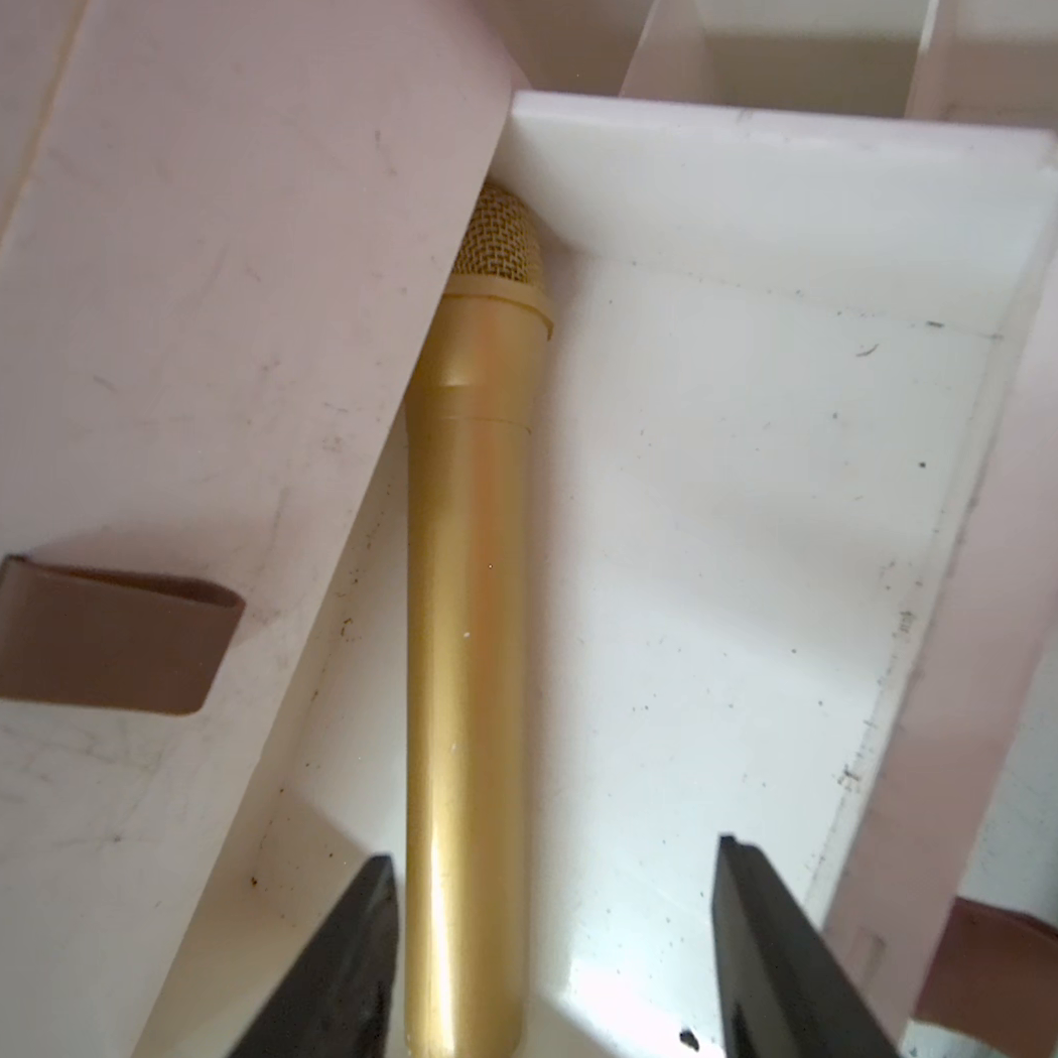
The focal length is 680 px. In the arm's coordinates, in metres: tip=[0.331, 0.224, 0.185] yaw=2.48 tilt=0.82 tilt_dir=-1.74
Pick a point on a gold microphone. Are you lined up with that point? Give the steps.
Gold microphone: at (474, 386)
Going straight down, the gripper lands at: (718, 796)
Gap right in the image ≈ -0.050 m
Gap up in the image ≈ 0.098 m
Image right, in the arm's axes = (cos(yaw), sin(yaw)) = (cos(2.48), sin(2.48)) = (-0.789, 0.614)
Image up, in the arm's axes = (-sin(yaw), cos(yaw)) = (-0.614, -0.789)
Move = gap right × image right + gap up × image up = -0.050 × (-0.789, 0.614) + 0.098 × (-0.614, -0.789) = (-0.021, -0.108) m
New position = tip + move = (0.331, 0.224) + (-0.021, -0.108) = (0.310, 0.116) m
Distance to move = √((-0.021)² + (-0.108)²) = 0.110 m
Lined up (within 0.02 m)? 0.110 ≥ 0.02, so no
